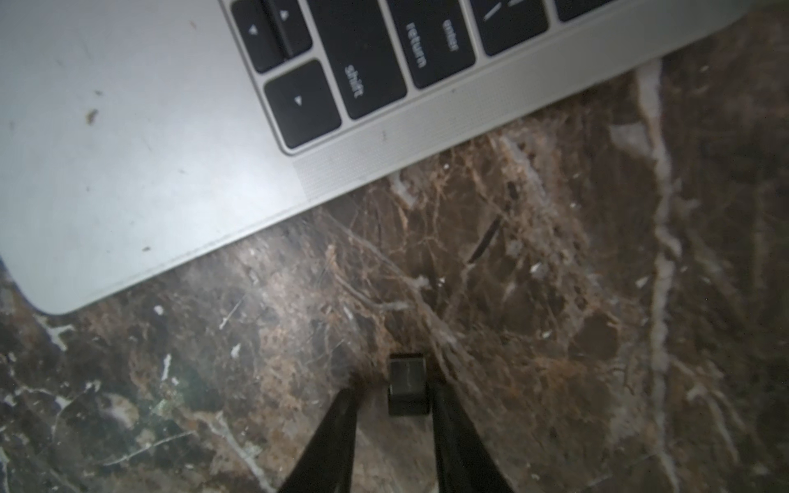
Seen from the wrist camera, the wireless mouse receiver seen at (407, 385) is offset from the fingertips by 0.4 cm to the right.
